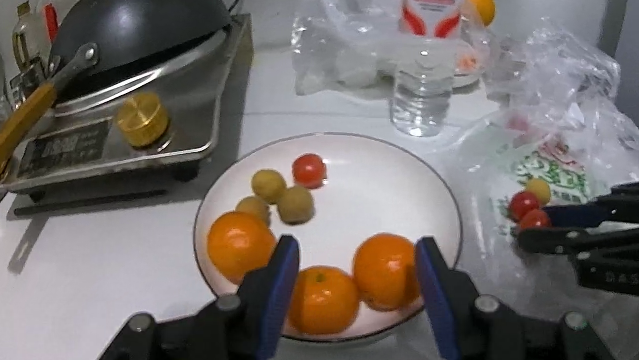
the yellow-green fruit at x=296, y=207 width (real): 25 millimeters
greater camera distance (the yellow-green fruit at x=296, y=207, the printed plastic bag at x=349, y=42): The printed plastic bag
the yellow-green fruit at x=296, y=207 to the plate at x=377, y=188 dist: 71 millimeters
